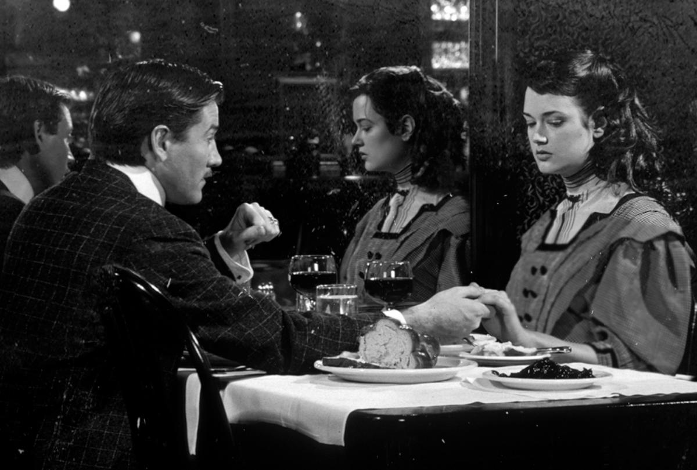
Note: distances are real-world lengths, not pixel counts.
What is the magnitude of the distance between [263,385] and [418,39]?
8.91 ft

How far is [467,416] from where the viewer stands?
3046 millimetres

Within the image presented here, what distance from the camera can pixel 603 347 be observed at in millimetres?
5399

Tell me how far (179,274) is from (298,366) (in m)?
0.39

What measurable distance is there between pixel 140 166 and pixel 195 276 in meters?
0.65

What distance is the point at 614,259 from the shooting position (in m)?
5.39

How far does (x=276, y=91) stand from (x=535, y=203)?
3.04ft

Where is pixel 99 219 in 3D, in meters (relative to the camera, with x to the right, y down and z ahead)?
(-0.50, -0.03, 3.66)

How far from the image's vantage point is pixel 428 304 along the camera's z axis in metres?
4.24

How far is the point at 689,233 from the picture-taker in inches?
211

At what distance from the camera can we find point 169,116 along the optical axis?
173 inches

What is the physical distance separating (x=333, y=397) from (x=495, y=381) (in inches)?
17.2

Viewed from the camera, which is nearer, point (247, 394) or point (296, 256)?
point (247, 394)

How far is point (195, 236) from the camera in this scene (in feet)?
12.4

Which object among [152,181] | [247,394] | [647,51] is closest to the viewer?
[247,394]

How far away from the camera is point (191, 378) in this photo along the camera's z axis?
13.2 ft

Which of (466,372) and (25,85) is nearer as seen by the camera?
(466,372)

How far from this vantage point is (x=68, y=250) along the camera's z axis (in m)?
3.62

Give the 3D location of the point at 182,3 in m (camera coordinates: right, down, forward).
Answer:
(-0.54, -0.75, 5.88)

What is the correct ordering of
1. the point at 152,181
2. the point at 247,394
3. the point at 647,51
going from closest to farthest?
the point at 247,394
the point at 152,181
the point at 647,51

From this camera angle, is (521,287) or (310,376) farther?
(521,287)

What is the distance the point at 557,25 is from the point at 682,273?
36.4 inches

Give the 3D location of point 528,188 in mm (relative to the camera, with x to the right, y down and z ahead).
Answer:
(580, -150, 5861)
